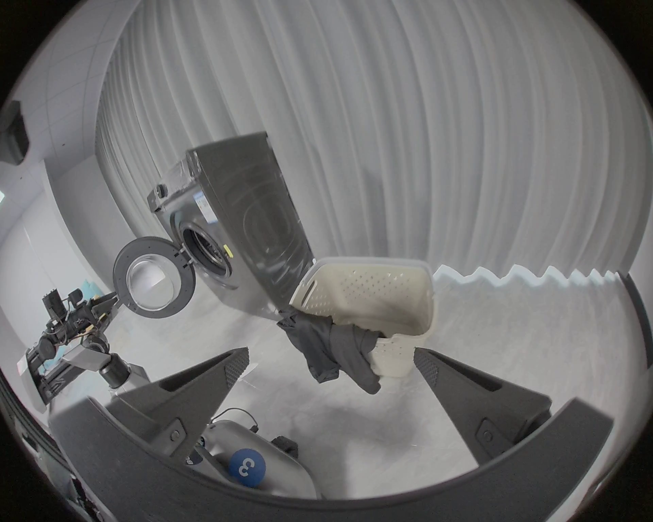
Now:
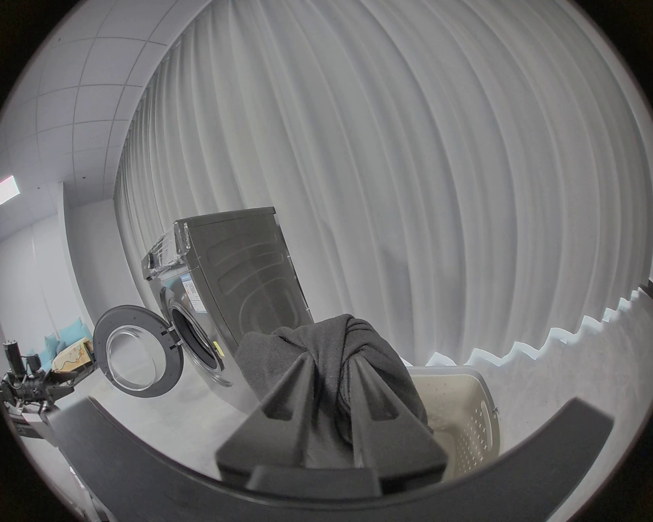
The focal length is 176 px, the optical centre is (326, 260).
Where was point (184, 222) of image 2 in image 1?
[193, 151]
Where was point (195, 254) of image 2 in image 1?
[205, 175]
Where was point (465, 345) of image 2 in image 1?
[431, 258]
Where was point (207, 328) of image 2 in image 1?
[218, 237]
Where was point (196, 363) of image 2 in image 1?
[206, 276]
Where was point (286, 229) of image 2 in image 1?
[278, 151]
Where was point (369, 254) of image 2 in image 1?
[351, 171]
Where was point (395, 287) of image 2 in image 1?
[373, 201]
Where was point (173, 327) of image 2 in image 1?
[184, 248]
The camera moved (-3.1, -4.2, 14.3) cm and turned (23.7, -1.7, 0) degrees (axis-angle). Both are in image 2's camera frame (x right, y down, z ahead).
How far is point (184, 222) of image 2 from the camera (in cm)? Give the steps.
Match in image 1: (193, 151)
Lens distortion: too large to triangulate
Estimated depth ≈ 35.7 cm
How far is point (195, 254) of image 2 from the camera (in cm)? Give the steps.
Match in image 1: (205, 175)
Lens distortion: too large to triangulate
Estimated depth ≈ 37.6 cm
